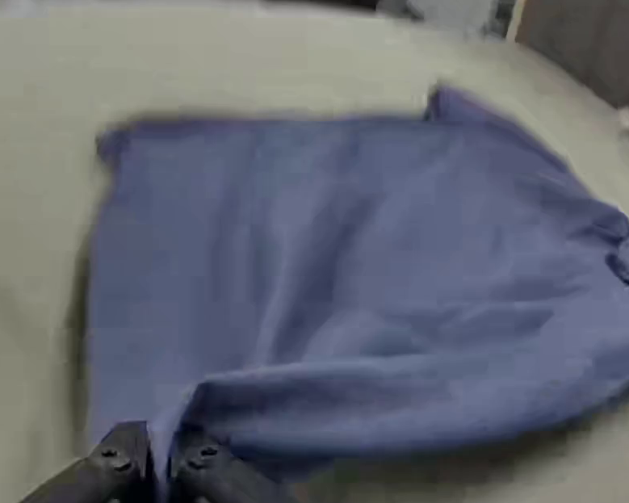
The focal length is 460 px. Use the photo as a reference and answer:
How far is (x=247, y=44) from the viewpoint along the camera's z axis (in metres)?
0.726

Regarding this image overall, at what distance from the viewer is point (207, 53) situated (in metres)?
0.652

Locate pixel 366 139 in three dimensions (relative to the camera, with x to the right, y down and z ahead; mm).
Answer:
(55, -110, 460)

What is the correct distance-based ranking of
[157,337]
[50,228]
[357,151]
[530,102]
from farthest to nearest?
[530,102] > [357,151] > [50,228] > [157,337]

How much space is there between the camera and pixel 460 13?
286.4cm

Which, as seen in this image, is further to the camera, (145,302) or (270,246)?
(270,246)

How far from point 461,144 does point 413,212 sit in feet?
0.563

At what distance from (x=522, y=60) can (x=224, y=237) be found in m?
1.190

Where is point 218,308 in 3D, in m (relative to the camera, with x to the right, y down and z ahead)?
(-0.056, 0.034, 0.269)

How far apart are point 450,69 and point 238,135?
0.624 m

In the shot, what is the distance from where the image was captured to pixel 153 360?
235 mm

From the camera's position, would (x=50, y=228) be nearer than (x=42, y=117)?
Yes

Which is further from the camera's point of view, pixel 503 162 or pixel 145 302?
pixel 503 162

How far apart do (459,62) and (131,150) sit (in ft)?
2.656

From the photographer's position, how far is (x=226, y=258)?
0.985 feet

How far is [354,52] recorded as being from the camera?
2.657 ft

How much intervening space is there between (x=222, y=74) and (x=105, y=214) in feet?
1.188

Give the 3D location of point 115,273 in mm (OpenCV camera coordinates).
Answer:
(-125, 15, 271)

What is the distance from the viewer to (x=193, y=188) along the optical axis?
34.8 cm

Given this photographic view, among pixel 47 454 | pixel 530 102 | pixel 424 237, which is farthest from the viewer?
pixel 530 102

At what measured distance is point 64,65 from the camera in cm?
53.4

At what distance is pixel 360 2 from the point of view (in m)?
2.468

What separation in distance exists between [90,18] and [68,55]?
22.3cm
